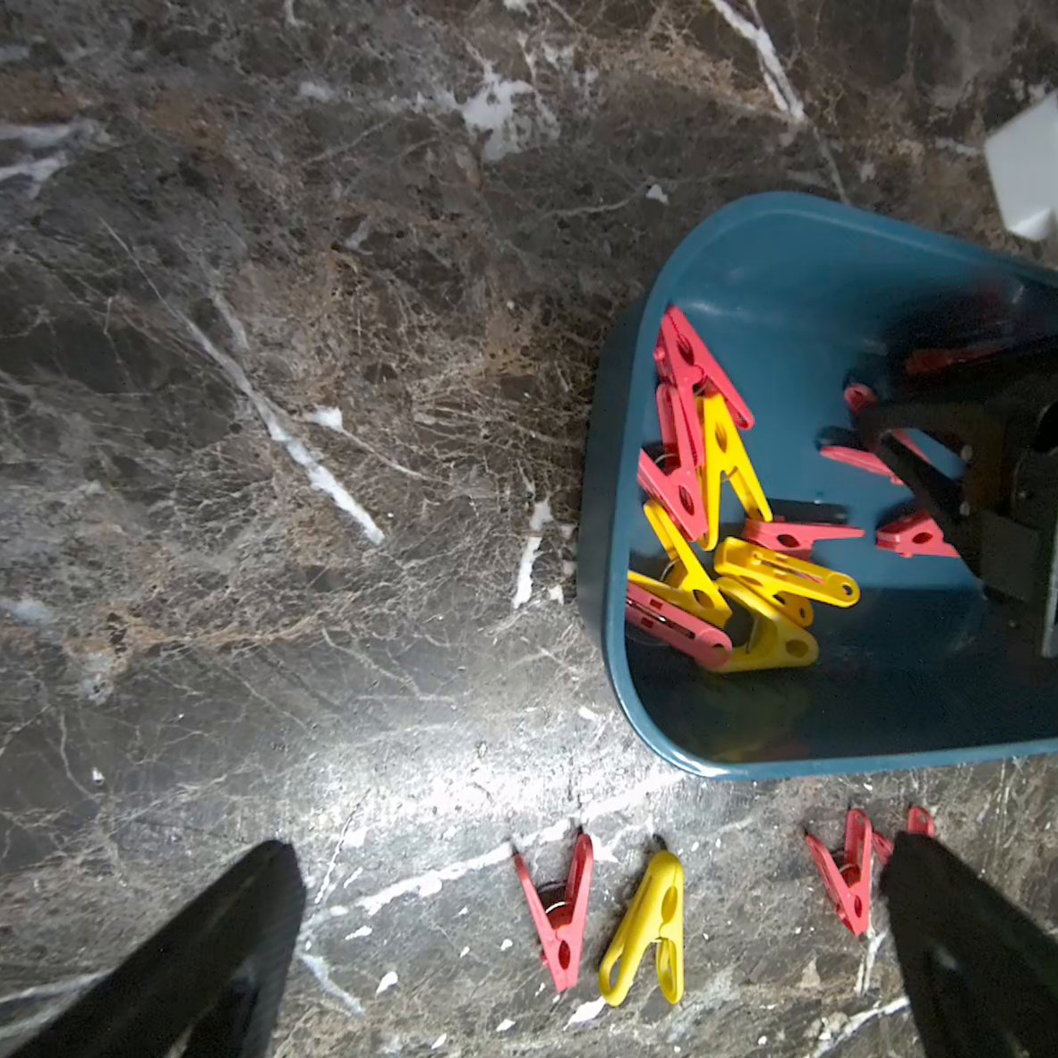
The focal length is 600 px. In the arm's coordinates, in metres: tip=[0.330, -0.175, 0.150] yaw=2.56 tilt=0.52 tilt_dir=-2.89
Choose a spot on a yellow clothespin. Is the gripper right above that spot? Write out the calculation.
Yellow clothespin: at (657, 908)
Spot straight below the gripper: (454, 635)
Gap right in the picture ≈ 0.077 m
Gap up in the picture ≈ -0.112 m
Picture right, in the arm's axes = (cos(yaw), sin(yaw)) = (cos(2.56), sin(2.56)) = (-0.836, 0.549)
Picture up, in the arm's axes = (-sin(yaw), cos(yaw)) = (-0.549, -0.836)
Move = gap right · picture right + gap up · picture up = 0.077 · (-0.836, 0.549) + (-0.112) · (-0.549, -0.836) = (-0.003, 0.136) m
New position = tip + move = (0.330, -0.175) + (-0.003, 0.136) = (0.327, -0.039) m
Length of the move = √((-0.003)² + 0.136²) = 0.136 m
Lined up (within 0.02 m)? 0.136 ≥ 0.02, so no
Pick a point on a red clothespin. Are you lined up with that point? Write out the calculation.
Red clothespin: at (561, 919)
Spot straight below the gripper: (454, 635)
Gap right in the picture ≈ 0.038 m
Gap up in the picture ≈ -0.110 m
Picture right, in the arm's axes = (cos(yaw), sin(yaw)) = (cos(2.56), sin(2.56)) = (-0.836, 0.549)
Picture up, in the arm's axes = (-sin(yaw), cos(yaw)) = (-0.549, -0.836)
Move = gap right · picture right + gap up · picture up = 0.038 · (-0.836, 0.549) + (-0.110) · (-0.549, -0.836) = (0.029, 0.113) m
New position = tip + move = (0.330, -0.175) + (0.029, 0.113) = (0.359, -0.062) m
Length of the move = √(0.029² + 0.113²) = 0.117 m
Lined up (within 0.02 m)? 0.117 ≥ 0.02, so no
